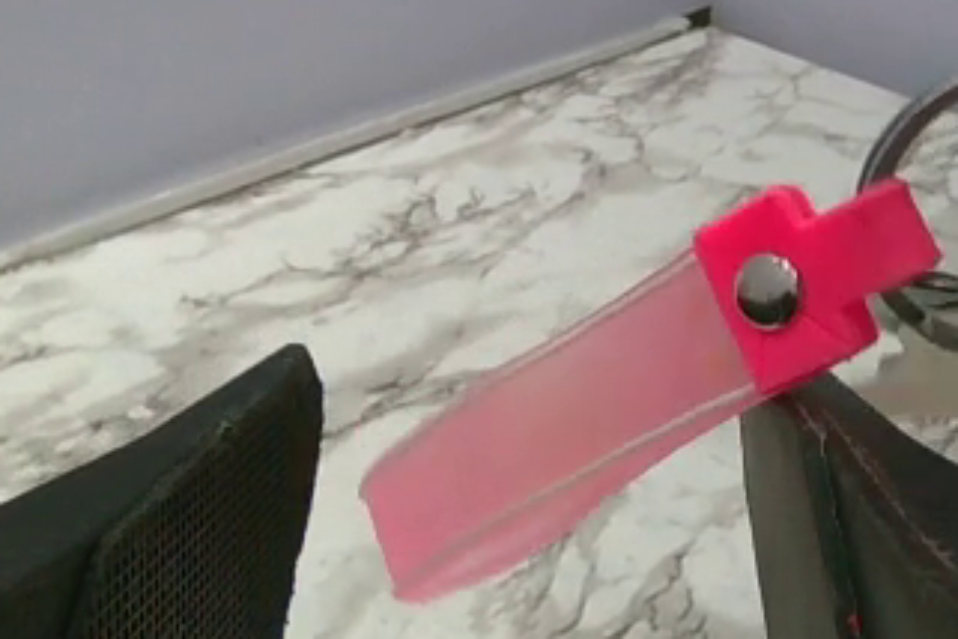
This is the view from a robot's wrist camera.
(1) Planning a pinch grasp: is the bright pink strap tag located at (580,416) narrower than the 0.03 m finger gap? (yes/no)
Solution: yes
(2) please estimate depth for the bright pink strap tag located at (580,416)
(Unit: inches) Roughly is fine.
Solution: 5 in
